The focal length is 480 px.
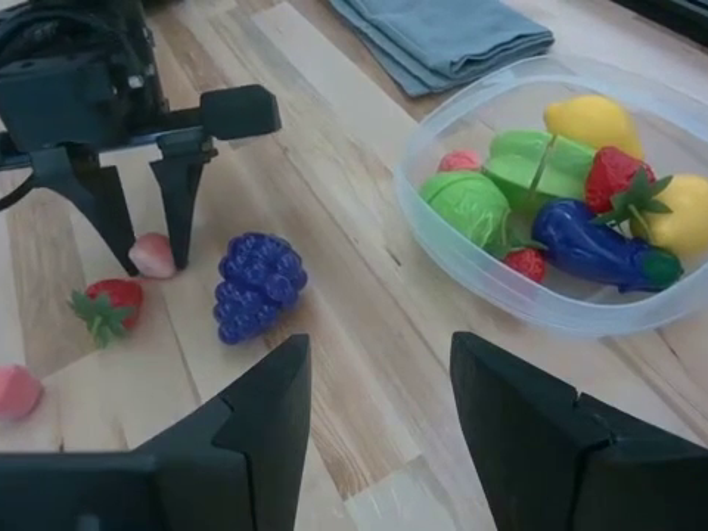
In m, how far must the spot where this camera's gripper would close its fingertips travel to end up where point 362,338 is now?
0.163

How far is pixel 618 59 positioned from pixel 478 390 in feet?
1.297

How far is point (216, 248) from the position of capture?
31.8cm

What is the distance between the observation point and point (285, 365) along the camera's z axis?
0.086 metres

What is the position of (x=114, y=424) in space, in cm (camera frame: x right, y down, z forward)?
(-13.1, 8.7, 25.5)

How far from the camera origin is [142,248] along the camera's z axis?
29.3 cm

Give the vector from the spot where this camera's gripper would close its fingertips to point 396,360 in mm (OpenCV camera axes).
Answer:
(16, 32, 151)

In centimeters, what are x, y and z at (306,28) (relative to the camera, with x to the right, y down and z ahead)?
(-4.7, -23.0, 46.4)

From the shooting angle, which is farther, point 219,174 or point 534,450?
point 219,174

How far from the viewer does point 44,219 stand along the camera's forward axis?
1.156ft

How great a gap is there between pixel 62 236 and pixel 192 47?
0.240m

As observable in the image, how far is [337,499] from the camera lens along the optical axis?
0.224 metres

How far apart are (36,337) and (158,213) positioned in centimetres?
11.4

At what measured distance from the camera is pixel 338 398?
25.2cm

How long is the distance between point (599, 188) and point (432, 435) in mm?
150

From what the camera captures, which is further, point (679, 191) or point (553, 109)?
point (553, 109)

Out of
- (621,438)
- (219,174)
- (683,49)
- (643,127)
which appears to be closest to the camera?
(621,438)

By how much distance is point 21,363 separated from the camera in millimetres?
282

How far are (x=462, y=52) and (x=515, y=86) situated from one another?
0.086 m

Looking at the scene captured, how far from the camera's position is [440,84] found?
1.231 ft

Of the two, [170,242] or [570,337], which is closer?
[570,337]

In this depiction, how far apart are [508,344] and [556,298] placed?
0.057 metres

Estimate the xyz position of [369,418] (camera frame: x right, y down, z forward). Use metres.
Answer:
(0.008, 0.078, 0.245)

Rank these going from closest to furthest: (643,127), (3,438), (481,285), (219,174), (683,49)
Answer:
(481,285) < (3,438) < (643,127) < (219,174) < (683,49)

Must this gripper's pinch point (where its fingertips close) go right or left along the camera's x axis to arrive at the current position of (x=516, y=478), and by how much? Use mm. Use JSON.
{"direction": "right", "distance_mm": 20}

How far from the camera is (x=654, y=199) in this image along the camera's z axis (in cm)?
24.0

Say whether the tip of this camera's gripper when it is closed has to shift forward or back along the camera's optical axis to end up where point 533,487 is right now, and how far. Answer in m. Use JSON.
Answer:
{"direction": "back", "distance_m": 0.038}
